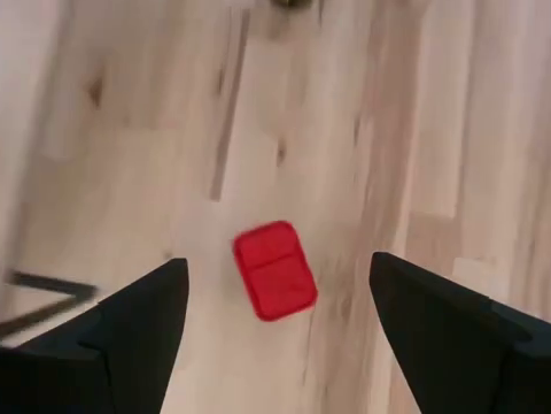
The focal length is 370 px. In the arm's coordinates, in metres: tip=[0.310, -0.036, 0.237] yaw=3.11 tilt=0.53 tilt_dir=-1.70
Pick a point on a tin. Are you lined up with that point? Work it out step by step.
Tin: at (274, 282)
Where the gripper would land: (247, 277)
Offset right in the image ≈ 0.020 m
Offset up in the image ≈ -0.003 m
Image right, in the arm's axes = (cos(yaw), sin(yaw)) = (cos(3.11), sin(3.11)) = (-1.000, 0.032)
Image up, in the arm's axes = (-sin(yaw), cos(yaw)) = (-0.032, -1.000)
Move = offset right × image right + offset up × image up = 0.020 × (-1.000, 0.032) + (-0.003) × (-0.032, -1.000) = (-0.020, 0.004) m
New position = tip + move = (0.310, -0.036) + (-0.020, 0.004) = (0.290, -0.032) m
Distance to move = √((-0.020)² + 0.004²) = 0.02040 m
Lined up (within 0.02 m)? 0.02040 ≥ 0.02, so no
